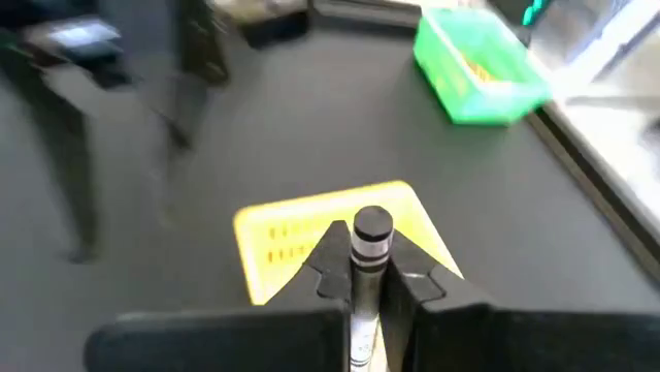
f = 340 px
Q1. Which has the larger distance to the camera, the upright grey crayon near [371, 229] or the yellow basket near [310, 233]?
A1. Looks like the yellow basket.

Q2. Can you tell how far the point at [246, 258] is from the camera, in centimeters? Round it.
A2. Depth: 17 centimeters.

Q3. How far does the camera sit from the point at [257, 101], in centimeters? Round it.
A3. I'd say 32 centimeters.

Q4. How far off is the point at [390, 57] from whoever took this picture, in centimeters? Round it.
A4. The point at [390, 57] sits about 43 centimeters away.

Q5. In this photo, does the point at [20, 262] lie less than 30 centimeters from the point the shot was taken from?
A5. yes

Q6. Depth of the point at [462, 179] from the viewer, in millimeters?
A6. It's 330 millimeters away.

